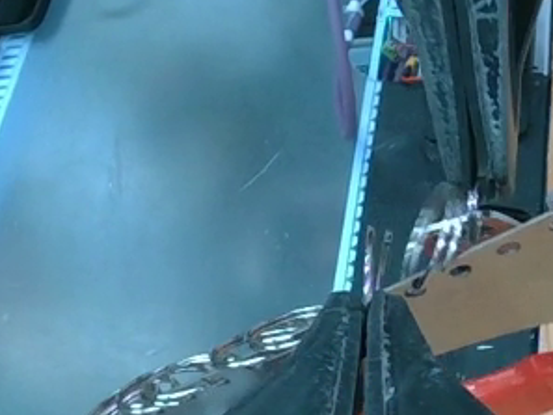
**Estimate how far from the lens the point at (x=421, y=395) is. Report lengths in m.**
Approximately 0.094 m

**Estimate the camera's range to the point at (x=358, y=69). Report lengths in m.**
Approximately 0.586 m

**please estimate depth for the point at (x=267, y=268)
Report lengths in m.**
Approximately 0.544 m

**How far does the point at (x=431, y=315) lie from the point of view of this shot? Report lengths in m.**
Approximately 0.148 m

